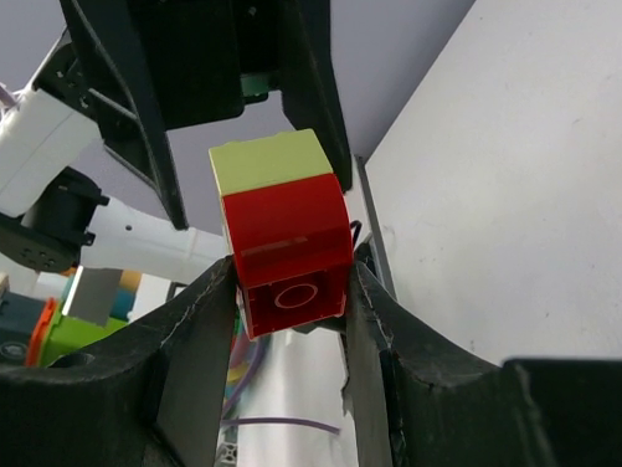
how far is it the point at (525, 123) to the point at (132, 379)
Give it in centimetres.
46.6
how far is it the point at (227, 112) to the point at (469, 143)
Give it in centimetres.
39.2
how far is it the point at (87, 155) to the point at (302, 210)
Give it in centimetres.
74.6
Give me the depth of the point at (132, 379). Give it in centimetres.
6.4
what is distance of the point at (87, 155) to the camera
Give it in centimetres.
77.4
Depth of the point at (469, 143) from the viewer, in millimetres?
529
